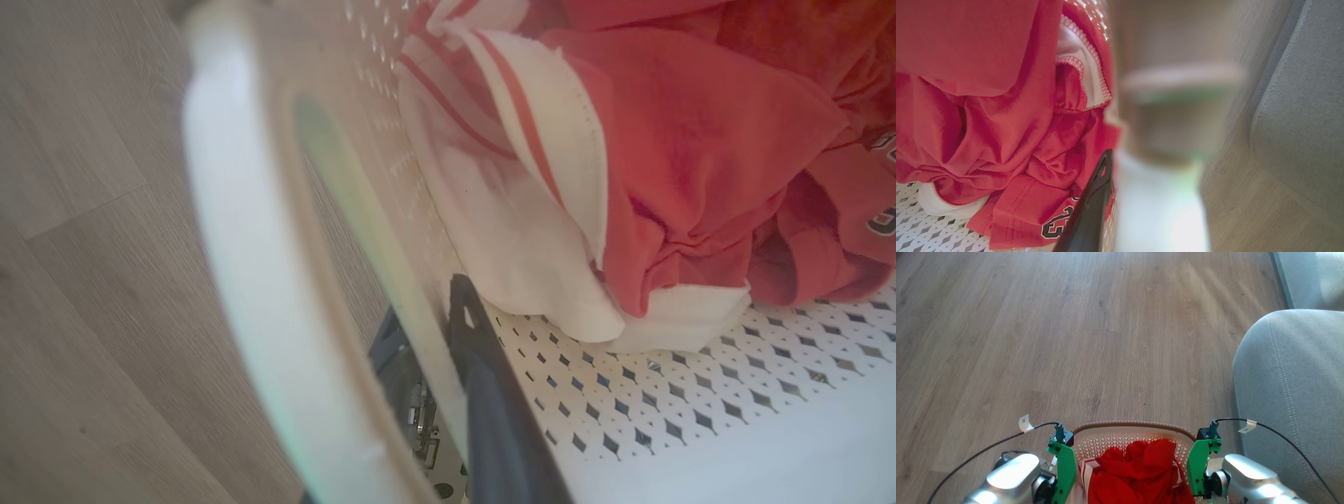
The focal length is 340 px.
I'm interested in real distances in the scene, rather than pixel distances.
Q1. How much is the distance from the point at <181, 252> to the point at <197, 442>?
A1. 314 mm.

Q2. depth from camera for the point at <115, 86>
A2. 361 mm.

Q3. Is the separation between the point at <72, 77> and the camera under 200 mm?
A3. No.

